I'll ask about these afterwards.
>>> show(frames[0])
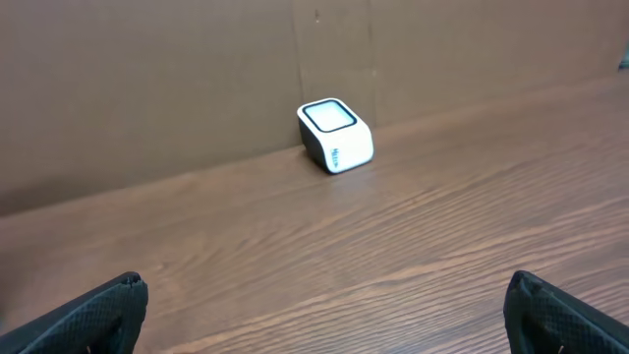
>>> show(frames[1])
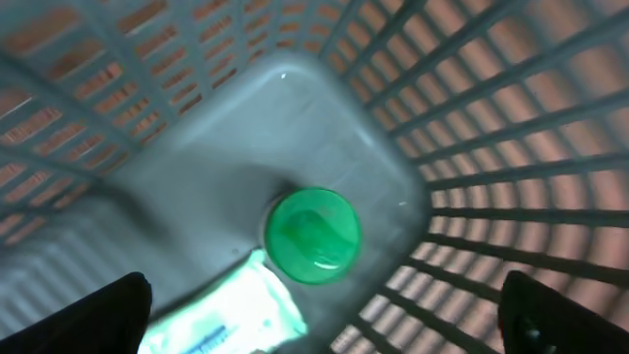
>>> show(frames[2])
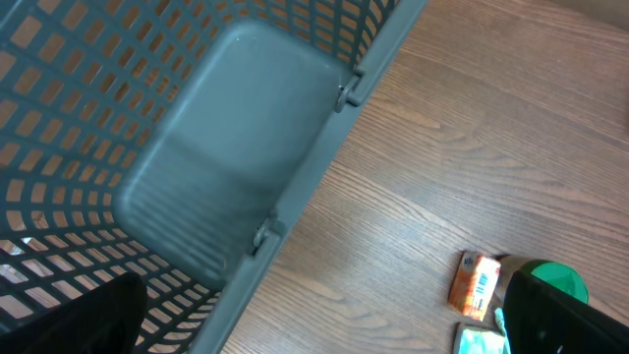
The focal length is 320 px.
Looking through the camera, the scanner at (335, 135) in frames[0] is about 50.3 cm away.
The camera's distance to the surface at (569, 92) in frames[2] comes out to 45.9 cm.
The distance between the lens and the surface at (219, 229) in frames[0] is 42.8 cm.
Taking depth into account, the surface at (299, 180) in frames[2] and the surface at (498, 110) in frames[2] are 40.1 cm apart.
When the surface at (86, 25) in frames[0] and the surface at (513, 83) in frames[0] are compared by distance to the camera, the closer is the surface at (86, 25) in frames[0].
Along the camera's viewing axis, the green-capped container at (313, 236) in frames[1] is 17.7 cm out.
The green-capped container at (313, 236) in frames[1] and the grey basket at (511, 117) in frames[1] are 15.0 cm apart.
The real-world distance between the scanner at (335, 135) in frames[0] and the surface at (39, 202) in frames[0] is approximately 54.8 cm.
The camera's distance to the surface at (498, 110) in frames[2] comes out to 46.3 cm.
